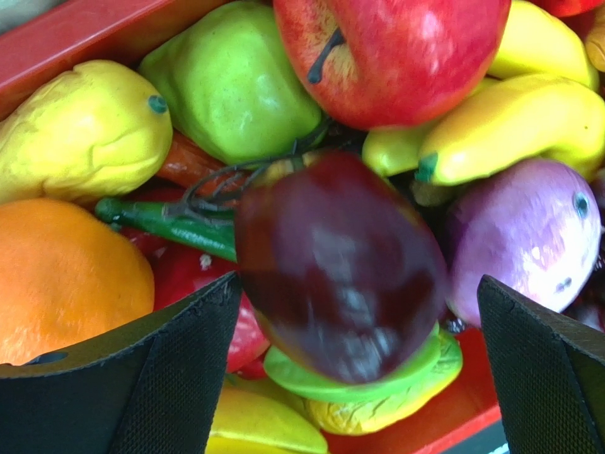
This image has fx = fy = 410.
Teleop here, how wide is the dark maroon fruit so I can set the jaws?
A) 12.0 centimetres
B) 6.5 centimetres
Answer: B
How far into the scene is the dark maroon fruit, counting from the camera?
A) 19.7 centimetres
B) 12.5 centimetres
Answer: B
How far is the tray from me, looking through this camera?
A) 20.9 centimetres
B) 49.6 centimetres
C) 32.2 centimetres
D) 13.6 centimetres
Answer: D
